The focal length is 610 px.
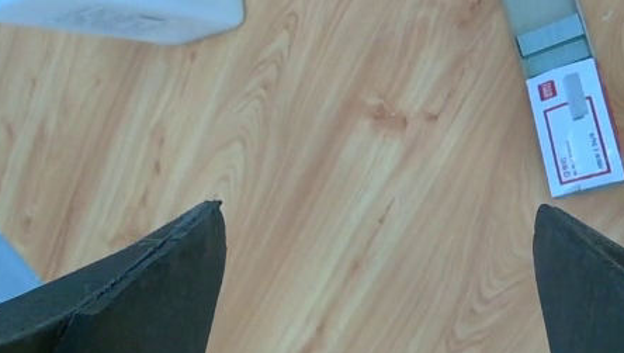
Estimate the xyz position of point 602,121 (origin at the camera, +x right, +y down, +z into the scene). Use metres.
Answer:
(0.150, -0.028, 0.297)

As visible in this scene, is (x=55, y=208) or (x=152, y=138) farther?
(x=55, y=208)

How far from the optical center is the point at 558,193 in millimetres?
307

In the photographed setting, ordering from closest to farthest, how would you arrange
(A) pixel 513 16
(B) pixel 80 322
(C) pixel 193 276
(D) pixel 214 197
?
1. (B) pixel 80 322
2. (C) pixel 193 276
3. (A) pixel 513 16
4. (D) pixel 214 197

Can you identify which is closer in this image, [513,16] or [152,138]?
[513,16]

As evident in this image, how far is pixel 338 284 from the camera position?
1.387ft

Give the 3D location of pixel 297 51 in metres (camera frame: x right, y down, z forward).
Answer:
(-0.009, -0.088, 0.425)

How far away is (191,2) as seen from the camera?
402mm

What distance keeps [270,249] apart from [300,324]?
0.187ft

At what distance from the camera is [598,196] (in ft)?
1.06

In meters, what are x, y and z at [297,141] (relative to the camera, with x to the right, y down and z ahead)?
(-0.009, -0.025, 0.431)

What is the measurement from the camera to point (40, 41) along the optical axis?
579 mm

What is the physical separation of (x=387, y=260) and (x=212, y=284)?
0.883 feet

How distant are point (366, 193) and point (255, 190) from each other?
9.3 centimetres

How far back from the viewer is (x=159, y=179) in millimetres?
509

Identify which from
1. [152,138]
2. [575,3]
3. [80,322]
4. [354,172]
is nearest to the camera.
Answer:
[80,322]

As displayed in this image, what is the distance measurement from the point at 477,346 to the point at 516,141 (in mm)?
129

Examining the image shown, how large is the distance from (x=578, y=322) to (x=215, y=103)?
388 mm

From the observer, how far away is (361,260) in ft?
1.35

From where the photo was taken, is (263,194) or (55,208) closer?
(263,194)

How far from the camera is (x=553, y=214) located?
128 mm

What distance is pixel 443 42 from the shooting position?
0.36m

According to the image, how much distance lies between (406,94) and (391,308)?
140mm
